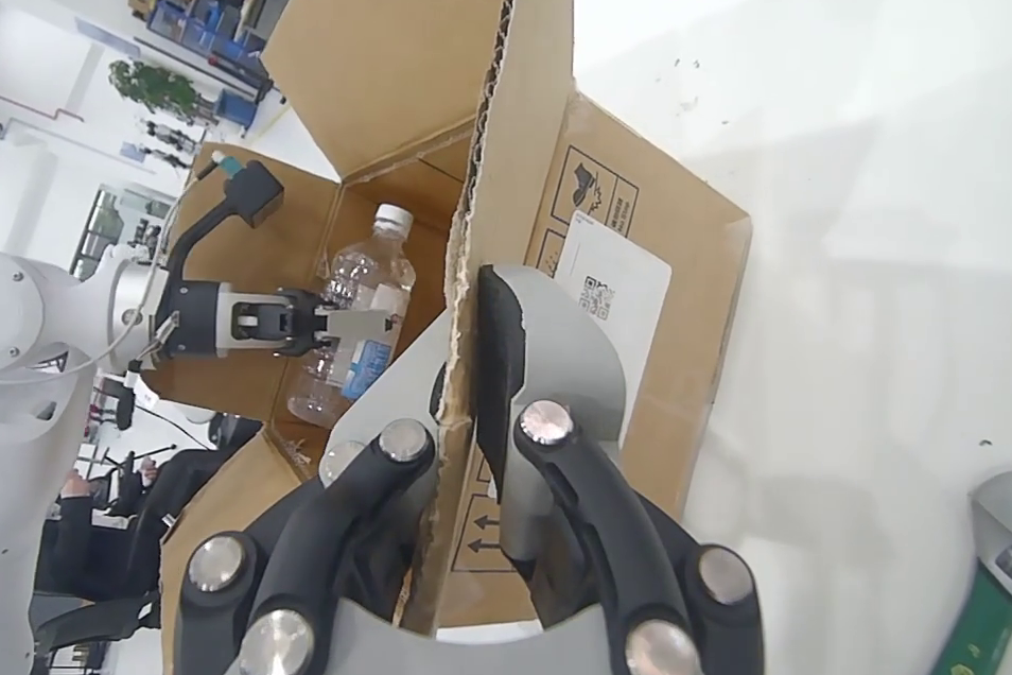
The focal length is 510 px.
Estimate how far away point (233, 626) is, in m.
0.06
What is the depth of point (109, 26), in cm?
445.4
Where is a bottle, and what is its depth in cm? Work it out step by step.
Location: (370, 277)
Opposite edges: (324, 426), (396, 206)
Apparent size = sqrt((396 - 324)**2 + (426 - 206)**2) = 231 px
Real size ~ 19.2 cm
Distance from the camera = focal length * real size / apparent size = 510 * 19.2 / 231 = 42.4 cm
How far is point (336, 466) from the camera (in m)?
0.08
